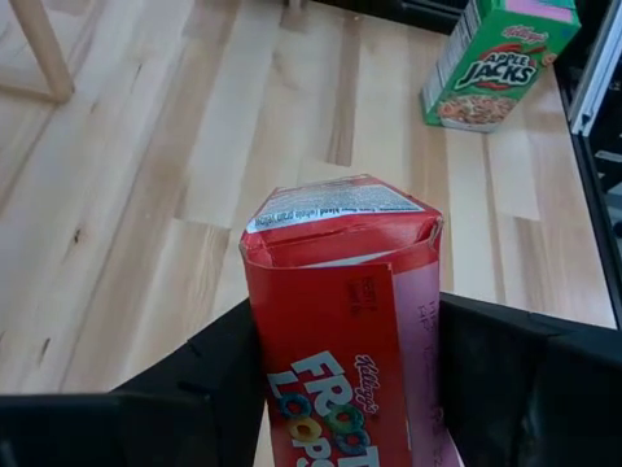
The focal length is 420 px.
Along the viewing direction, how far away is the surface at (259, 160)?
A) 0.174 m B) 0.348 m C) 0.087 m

B) 0.348 m

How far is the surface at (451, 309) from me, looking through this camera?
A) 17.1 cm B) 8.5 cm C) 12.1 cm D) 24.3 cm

B) 8.5 cm

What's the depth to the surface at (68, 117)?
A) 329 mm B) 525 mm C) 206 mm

A) 329 mm

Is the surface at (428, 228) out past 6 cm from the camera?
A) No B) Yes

B) Yes

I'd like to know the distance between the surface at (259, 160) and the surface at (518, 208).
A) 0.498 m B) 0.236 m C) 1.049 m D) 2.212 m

B) 0.236 m

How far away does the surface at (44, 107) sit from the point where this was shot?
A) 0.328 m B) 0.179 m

A) 0.328 m

